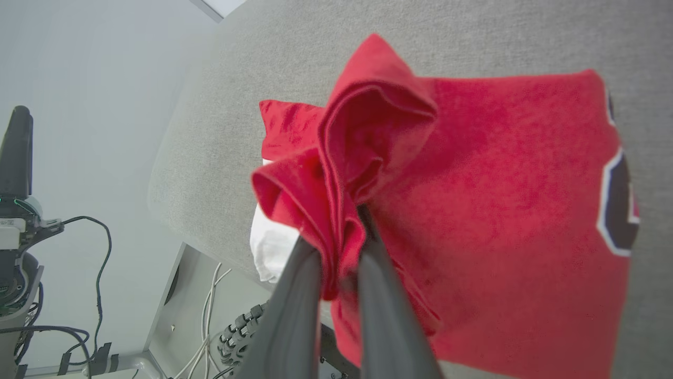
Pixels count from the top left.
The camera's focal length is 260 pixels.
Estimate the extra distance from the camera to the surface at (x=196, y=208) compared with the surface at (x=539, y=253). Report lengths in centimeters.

24.6 centimetres.

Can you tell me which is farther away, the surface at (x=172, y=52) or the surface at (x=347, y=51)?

The surface at (x=172, y=52).

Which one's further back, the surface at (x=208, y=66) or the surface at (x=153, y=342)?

The surface at (x=153, y=342).

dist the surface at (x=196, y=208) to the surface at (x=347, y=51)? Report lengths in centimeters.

29.3 centimetres.

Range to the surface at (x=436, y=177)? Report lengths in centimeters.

15.1 centimetres.

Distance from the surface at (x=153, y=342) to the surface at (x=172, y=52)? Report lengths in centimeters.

109.9 centimetres.

